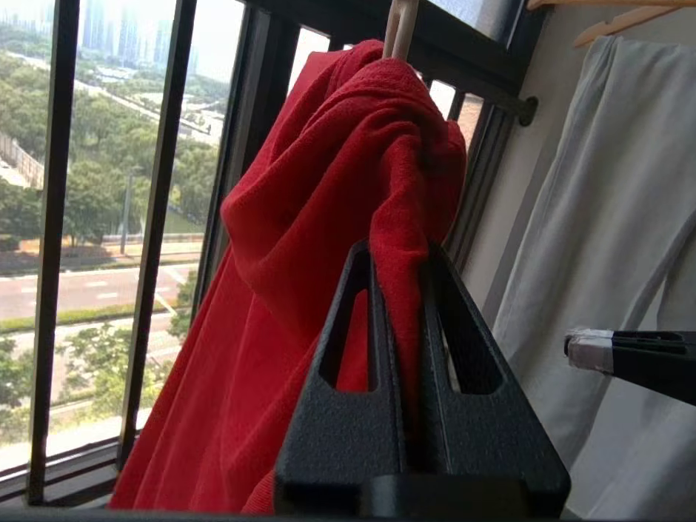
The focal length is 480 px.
(1) What's the depth to pixel 338,231? Report lengths in mm. Just the number.
Solution: 148
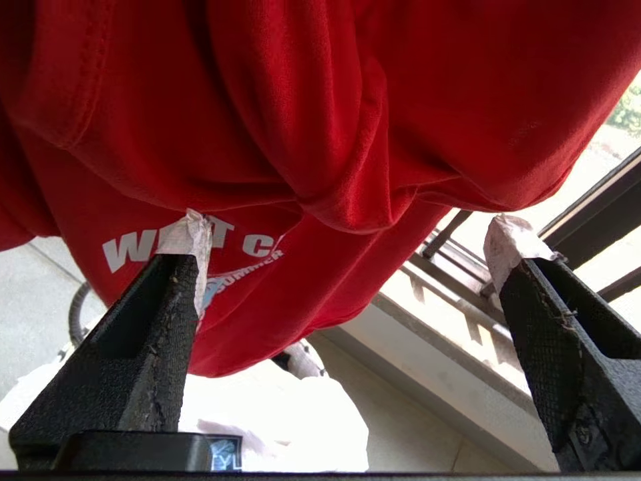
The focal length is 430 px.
(2) What's the depth to pixel 278,379? Report lengths in mm. Just the number.
Solution: 601
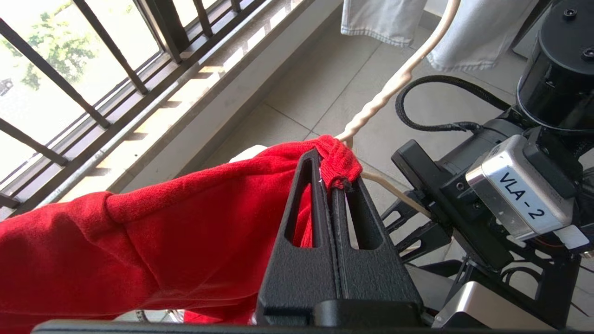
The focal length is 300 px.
(3) What's the depth to pixel 546,254? Report lengths in mm. Just the number.
Solution: 494
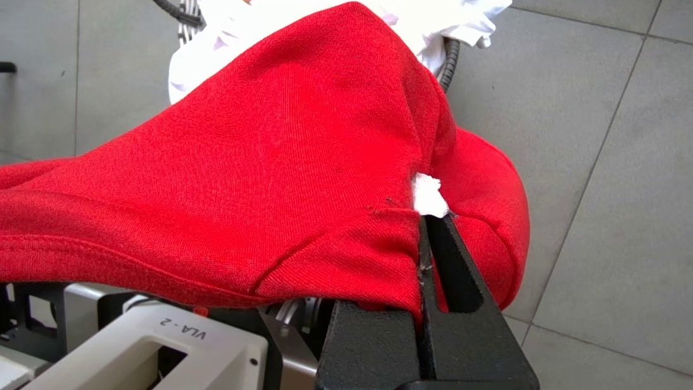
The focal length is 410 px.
(4) What's the depth to pixel 687,2? Report lengths in mm. Just the number.
Solution: 682
